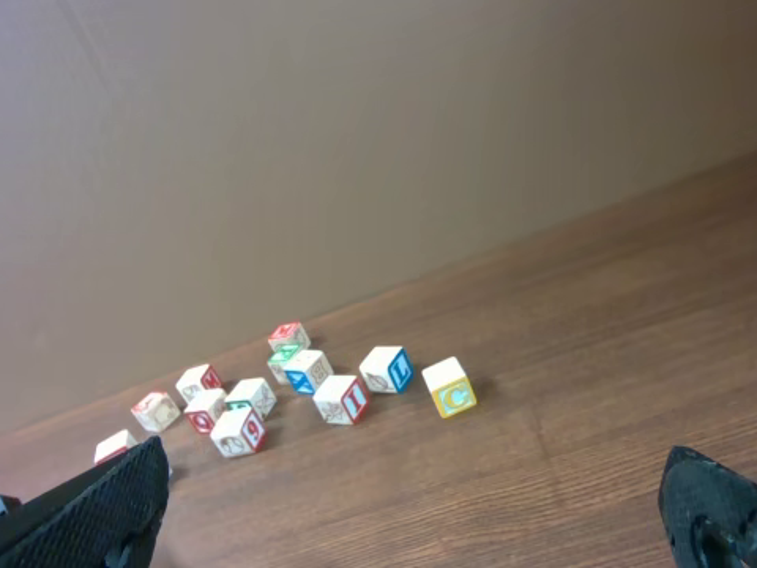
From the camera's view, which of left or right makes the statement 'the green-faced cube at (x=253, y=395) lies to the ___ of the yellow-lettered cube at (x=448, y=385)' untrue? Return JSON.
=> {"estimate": "right"}
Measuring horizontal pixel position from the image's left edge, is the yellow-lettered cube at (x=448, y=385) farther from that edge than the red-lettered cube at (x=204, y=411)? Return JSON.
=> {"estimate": "yes"}
